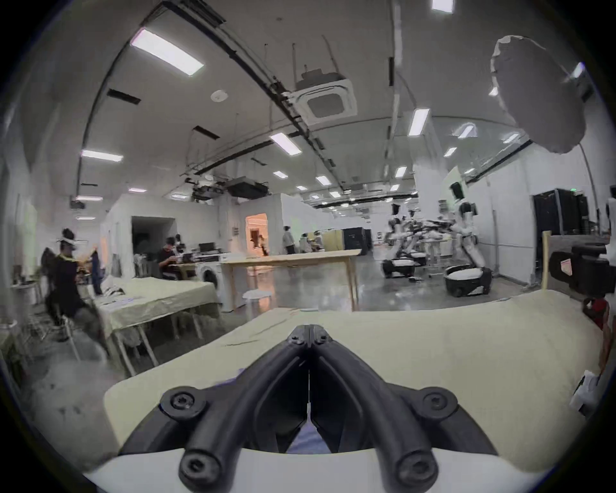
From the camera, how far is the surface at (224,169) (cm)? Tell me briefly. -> The surface at (224,169) has a depth from the camera of 693.5 cm.
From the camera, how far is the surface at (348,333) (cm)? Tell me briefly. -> The surface at (348,333) has a depth from the camera of 76.0 cm.
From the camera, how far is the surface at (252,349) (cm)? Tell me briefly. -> The surface at (252,349) has a depth from the camera of 67.9 cm.
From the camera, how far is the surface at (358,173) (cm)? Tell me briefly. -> The surface at (358,173) has a depth from the camera of 851.5 cm.
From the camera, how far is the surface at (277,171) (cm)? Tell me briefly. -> The surface at (277,171) has a depth from the camera of 847.6 cm.
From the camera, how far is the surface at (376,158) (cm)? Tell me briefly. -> The surface at (376,158) has a depth from the camera of 768.7 cm.
